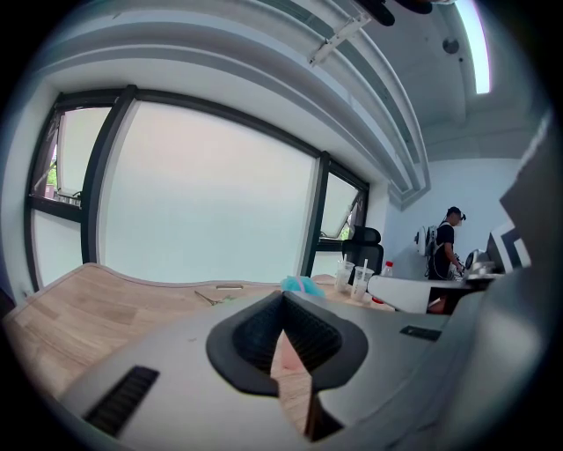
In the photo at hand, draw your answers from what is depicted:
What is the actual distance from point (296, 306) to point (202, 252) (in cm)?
88.5

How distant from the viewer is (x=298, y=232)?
1.167 metres

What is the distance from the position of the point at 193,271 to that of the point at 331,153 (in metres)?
1.499

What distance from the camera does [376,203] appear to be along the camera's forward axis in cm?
147.2

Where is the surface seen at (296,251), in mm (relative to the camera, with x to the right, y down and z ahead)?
(160, 250, 1179)

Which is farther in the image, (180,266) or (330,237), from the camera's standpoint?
(330,237)

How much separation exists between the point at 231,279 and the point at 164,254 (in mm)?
495

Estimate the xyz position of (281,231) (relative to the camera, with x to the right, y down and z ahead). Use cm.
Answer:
(2.2, 6.0, 108.0)

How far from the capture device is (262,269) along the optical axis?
1.025m

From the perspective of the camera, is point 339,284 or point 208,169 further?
point 208,169

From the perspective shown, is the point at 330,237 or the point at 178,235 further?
the point at 330,237

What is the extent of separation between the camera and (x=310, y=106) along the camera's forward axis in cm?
69.6

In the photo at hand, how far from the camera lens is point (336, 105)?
759mm

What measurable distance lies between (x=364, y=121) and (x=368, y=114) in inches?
3.56

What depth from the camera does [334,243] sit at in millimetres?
1305

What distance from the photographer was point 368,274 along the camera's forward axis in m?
0.541

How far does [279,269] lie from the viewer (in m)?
1.106
